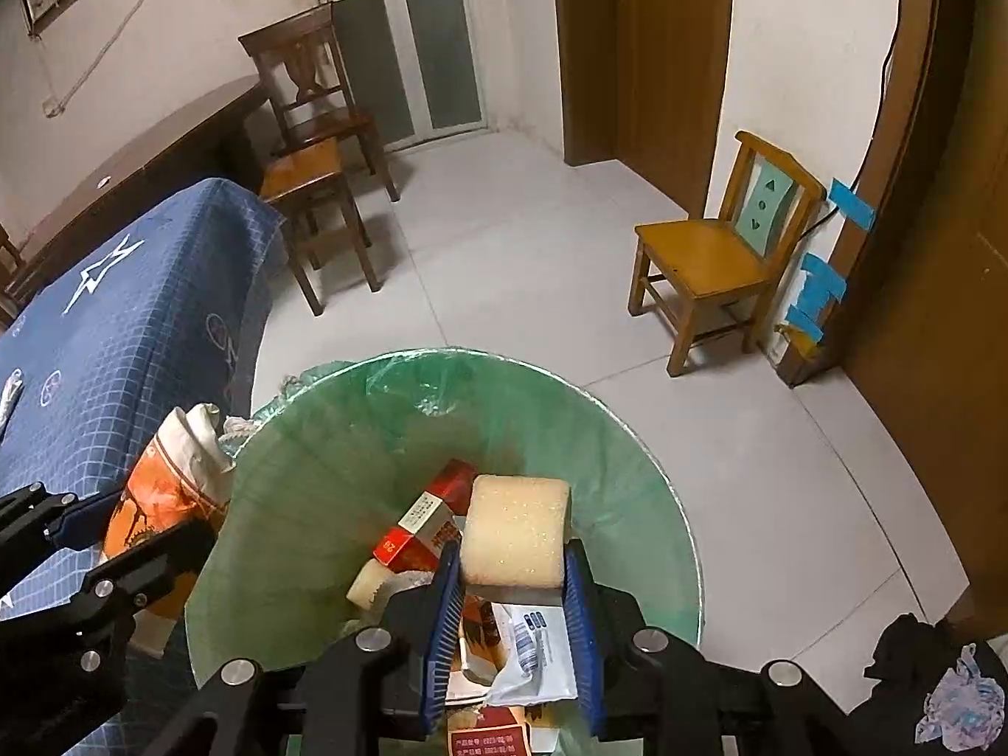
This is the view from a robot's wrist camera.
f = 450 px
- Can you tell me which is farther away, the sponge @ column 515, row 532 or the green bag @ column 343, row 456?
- The green bag
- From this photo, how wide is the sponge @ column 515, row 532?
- About 2.6 cm
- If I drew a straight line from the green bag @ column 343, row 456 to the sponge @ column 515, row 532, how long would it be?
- About 17.1 cm
